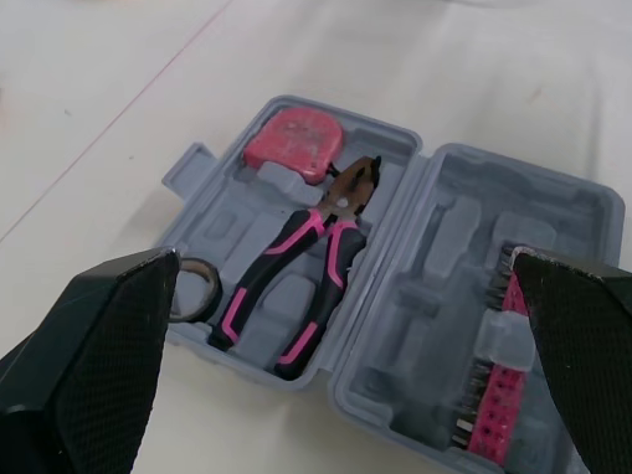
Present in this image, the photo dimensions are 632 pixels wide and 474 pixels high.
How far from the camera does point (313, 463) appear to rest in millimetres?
235

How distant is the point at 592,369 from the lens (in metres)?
0.08

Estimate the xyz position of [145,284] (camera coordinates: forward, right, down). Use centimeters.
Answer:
(8.1, -2.9, 0.8)

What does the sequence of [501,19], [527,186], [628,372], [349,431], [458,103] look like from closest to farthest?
[628,372], [349,431], [527,186], [458,103], [501,19]

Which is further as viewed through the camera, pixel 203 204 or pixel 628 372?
pixel 203 204

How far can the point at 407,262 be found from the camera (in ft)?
0.95

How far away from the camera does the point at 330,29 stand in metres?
0.44

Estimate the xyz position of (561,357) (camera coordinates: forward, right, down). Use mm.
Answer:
(85, 42, 21)

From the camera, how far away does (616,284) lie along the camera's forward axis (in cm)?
7.3

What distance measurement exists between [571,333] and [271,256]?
0.21 meters

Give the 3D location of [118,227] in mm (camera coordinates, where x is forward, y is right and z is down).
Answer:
(322, -131, -6)

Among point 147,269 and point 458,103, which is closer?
point 147,269

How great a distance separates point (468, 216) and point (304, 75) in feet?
0.62

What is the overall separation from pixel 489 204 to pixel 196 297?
189mm

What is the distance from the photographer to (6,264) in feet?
1.01

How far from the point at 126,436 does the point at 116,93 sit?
1.277 ft

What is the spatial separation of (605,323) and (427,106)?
33.1 centimetres

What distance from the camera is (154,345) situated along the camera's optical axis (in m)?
0.09

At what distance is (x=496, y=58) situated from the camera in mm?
415

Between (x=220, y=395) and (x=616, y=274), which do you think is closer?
(x=616, y=274)

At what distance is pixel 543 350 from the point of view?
0.09m

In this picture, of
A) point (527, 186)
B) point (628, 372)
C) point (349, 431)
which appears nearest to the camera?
point (628, 372)

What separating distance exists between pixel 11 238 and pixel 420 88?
0.32 m
